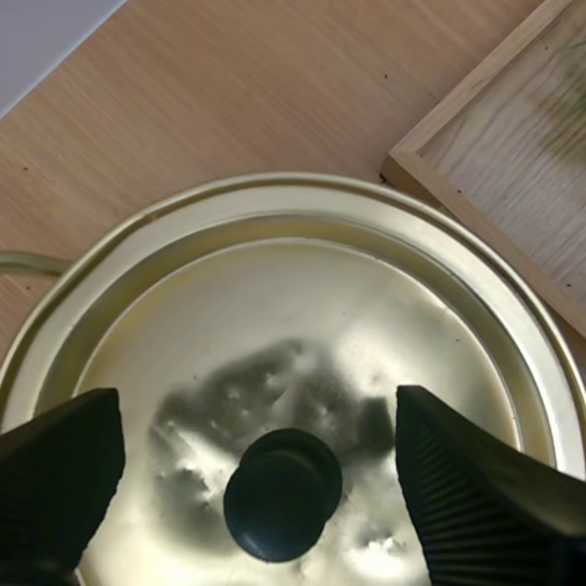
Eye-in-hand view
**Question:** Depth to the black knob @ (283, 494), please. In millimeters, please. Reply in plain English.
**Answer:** 104 mm, roughly.

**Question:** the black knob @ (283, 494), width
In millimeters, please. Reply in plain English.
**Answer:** Somewhere near 23 mm.

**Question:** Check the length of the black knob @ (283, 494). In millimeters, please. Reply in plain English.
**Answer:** That's around 32 mm.

